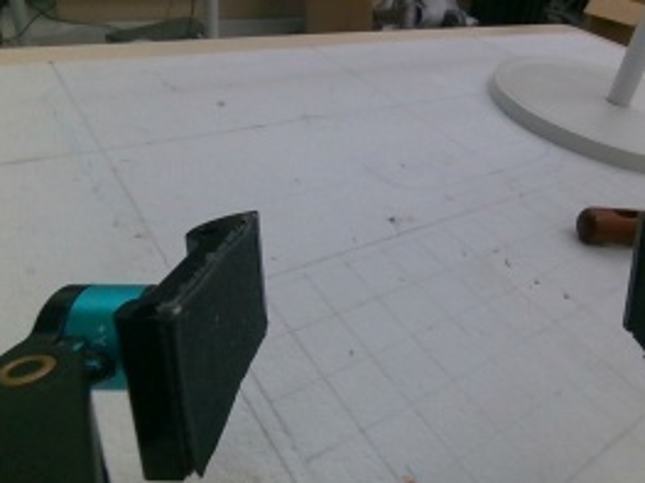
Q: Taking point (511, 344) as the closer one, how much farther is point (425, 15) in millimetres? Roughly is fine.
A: 2239 mm
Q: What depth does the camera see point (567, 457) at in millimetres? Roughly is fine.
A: 165 mm
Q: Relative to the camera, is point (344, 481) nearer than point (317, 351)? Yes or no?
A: yes
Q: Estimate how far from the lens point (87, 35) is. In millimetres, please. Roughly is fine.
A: 2250 mm
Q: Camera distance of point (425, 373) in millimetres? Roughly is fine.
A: 189 mm
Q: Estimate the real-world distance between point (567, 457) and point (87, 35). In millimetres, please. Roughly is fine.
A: 2488 mm
